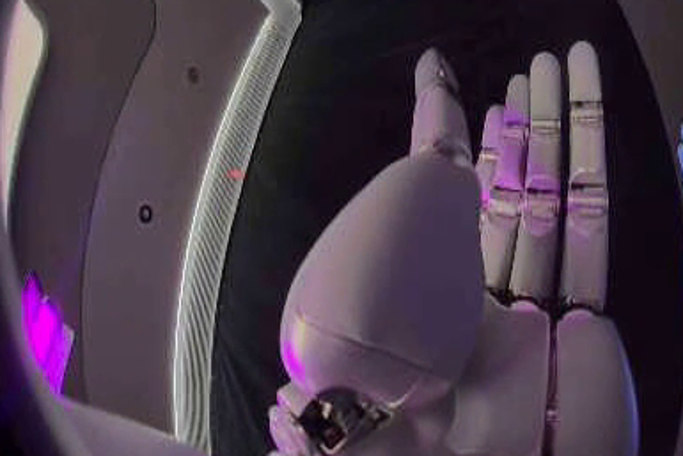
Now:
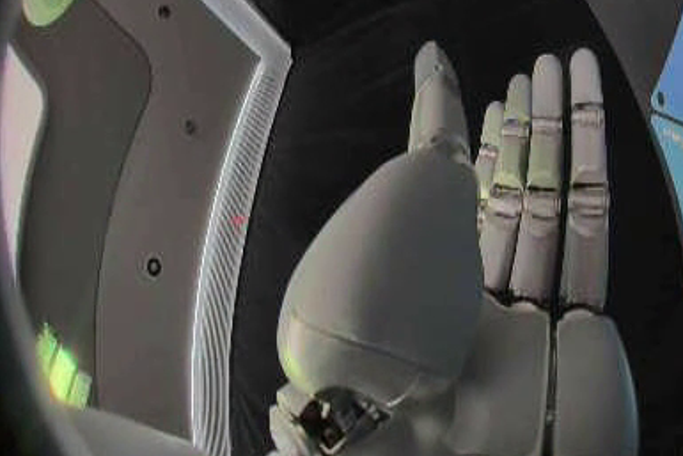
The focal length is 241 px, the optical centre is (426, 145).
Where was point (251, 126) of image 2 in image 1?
[254, 80]
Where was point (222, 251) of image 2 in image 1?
[217, 203]
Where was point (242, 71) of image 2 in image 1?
[249, 23]
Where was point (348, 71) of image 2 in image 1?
[360, 36]
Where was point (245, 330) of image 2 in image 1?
[234, 287]
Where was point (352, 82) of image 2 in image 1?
[363, 48]
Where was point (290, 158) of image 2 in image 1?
[292, 118]
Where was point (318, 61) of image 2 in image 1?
[329, 21]
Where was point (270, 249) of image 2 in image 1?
[265, 208]
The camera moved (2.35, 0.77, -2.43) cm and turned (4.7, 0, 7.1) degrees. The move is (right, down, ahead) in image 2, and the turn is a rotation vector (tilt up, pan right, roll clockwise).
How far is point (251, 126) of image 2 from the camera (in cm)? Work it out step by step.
Same point in image 1: (254, 80)
Lens distortion: too large to triangulate
Depth ≈ 115.0 cm
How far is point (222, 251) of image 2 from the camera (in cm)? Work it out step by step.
Same point in image 1: (217, 203)
Lens distortion: too large to triangulate
Depth ≈ 94.3 cm
